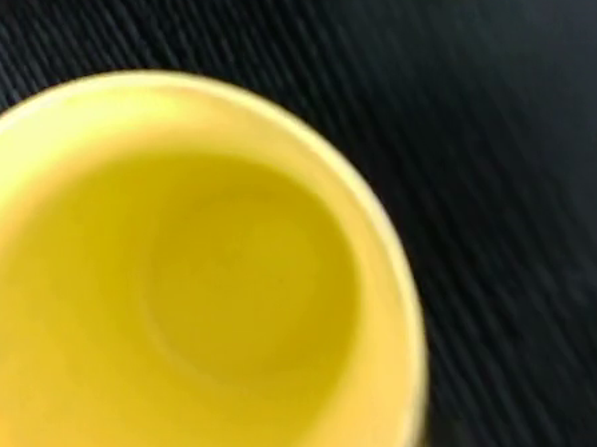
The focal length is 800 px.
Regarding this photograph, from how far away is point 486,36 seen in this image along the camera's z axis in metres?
0.199

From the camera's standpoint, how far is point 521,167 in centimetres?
19.8

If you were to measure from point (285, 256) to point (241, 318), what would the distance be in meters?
0.020

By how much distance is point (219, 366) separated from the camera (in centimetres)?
20.6

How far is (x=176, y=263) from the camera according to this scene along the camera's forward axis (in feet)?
0.673

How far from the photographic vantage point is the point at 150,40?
0.207 meters

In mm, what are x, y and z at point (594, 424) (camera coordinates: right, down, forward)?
(70, 48, 198)

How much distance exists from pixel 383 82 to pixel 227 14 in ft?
0.141

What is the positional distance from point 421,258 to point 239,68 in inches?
2.59

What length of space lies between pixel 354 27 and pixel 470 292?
0.071 meters

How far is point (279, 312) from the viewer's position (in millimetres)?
204

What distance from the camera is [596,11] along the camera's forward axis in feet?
0.643

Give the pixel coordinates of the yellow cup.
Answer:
(159, 342)

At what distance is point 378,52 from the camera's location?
0.201m

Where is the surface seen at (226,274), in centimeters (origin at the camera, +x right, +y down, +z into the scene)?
(-1.8, 1.3, 20.5)
